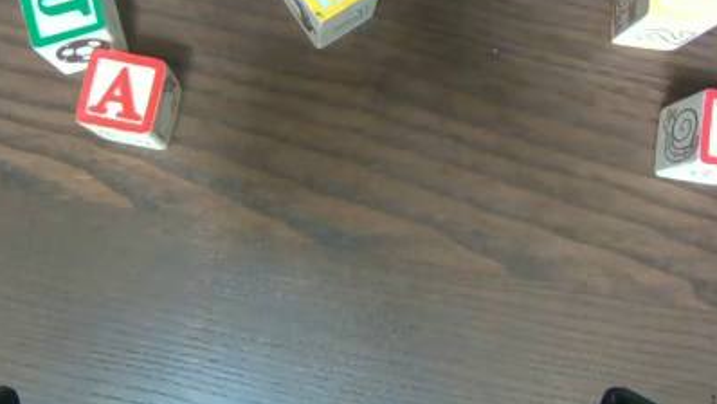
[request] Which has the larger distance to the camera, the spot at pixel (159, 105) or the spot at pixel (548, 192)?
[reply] The spot at pixel (548, 192)
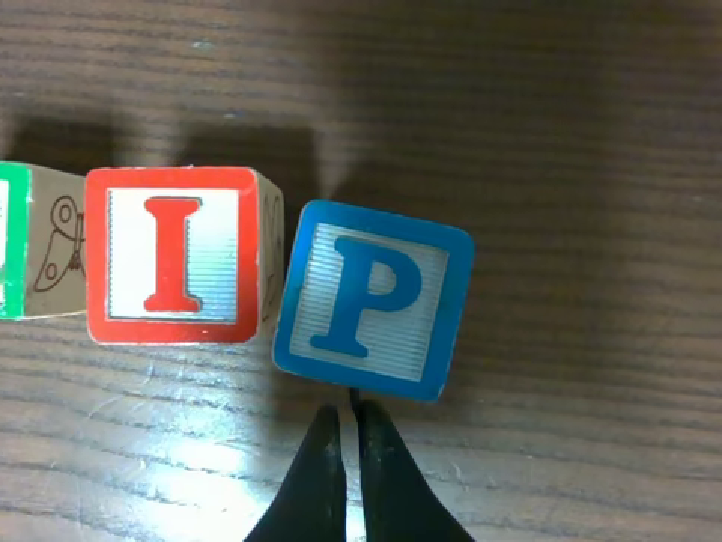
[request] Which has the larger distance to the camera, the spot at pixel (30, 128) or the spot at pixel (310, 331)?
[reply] The spot at pixel (30, 128)
